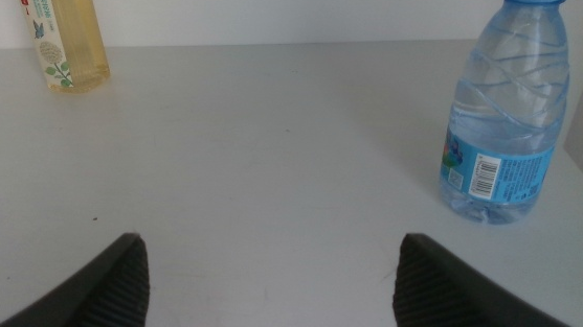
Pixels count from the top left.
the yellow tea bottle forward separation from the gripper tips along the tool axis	40.2 cm.
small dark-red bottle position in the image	No small dark-red bottle in this image.
